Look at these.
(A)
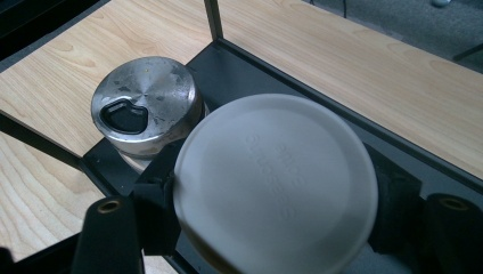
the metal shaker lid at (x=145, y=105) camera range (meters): 0.118
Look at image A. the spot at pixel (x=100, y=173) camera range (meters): 0.217
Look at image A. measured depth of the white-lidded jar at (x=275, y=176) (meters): 0.074
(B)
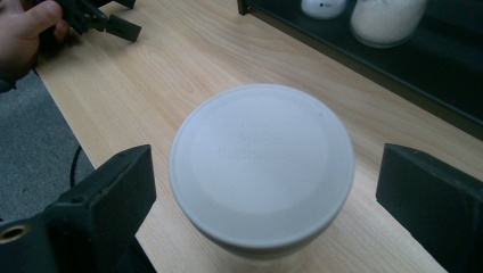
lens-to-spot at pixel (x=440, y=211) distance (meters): 0.068
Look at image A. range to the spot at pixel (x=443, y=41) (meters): 1.064
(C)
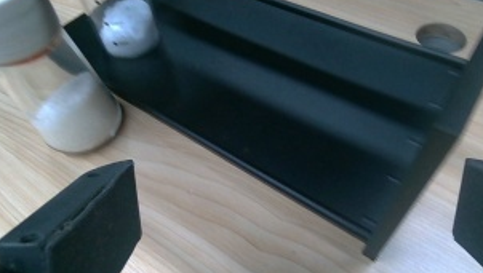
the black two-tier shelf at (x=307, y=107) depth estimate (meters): 0.289
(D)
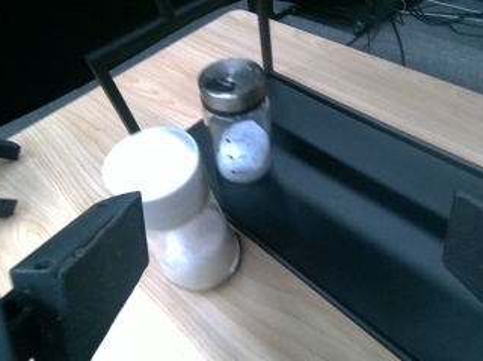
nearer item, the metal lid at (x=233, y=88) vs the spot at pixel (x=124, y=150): spot at pixel (x=124, y=150)
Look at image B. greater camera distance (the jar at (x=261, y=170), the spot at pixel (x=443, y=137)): spot at pixel (x=443, y=137)
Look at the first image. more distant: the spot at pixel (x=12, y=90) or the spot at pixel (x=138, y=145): spot at pixel (x=12, y=90)
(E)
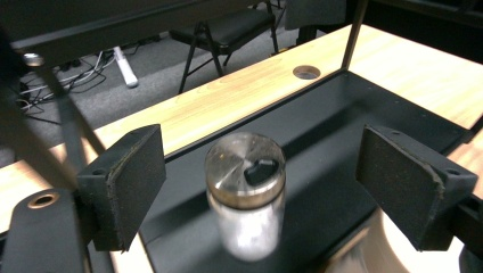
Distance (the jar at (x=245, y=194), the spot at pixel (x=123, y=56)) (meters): 1.990
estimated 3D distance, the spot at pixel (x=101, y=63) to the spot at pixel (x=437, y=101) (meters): 2.067
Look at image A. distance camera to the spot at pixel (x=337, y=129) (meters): 0.081
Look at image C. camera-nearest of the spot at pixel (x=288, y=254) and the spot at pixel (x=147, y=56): spot at pixel (x=288, y=254)
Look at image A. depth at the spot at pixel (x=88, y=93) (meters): 0.278
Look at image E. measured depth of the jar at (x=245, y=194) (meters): 0.144
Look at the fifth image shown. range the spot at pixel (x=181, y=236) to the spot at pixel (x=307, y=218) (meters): 0.114
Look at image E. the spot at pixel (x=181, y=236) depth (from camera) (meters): 0.213
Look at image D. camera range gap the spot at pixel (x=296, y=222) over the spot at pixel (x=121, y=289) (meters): 0.211
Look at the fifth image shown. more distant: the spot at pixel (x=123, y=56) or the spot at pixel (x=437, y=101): spot at pixel (x=123, y=56)
